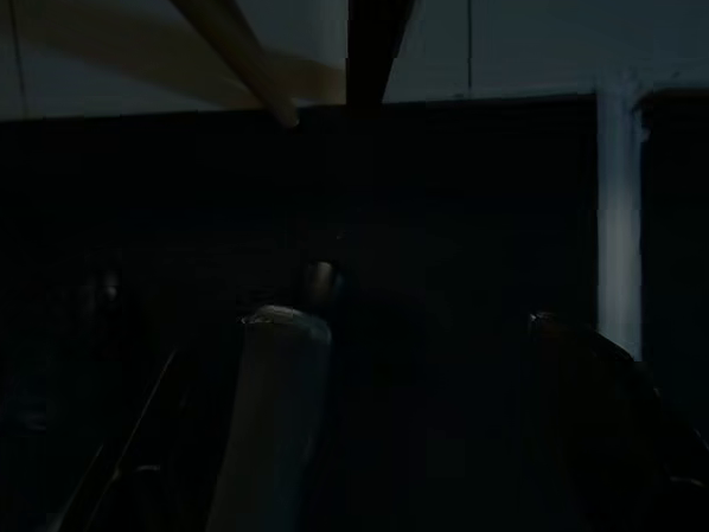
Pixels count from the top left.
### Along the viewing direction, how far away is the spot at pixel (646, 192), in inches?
~25.2 inches

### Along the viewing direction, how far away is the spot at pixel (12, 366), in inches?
~25.8 inches

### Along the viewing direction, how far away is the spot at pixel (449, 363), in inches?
~26.1 inches

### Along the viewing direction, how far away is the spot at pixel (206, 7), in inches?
~13.4 inches

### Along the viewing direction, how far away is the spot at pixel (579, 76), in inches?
~24.4 inches

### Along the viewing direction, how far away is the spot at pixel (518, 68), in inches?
~24.2 inches

